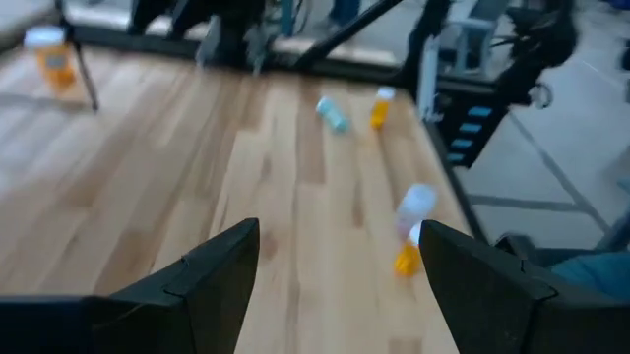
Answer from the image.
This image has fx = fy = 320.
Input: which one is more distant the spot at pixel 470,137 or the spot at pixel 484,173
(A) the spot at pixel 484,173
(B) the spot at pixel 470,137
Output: (A)
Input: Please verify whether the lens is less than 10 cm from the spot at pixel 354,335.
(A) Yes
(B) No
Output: (B)
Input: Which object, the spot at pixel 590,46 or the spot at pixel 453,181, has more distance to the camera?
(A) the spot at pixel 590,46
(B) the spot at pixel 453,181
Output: (A)
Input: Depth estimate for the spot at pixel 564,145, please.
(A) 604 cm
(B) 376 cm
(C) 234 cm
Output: (C)
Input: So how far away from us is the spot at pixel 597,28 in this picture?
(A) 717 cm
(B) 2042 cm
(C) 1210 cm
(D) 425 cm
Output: (D)
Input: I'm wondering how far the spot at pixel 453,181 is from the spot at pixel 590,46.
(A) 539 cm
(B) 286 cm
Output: (A)
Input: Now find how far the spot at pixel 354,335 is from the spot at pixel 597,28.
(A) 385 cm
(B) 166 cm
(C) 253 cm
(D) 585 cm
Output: (D)
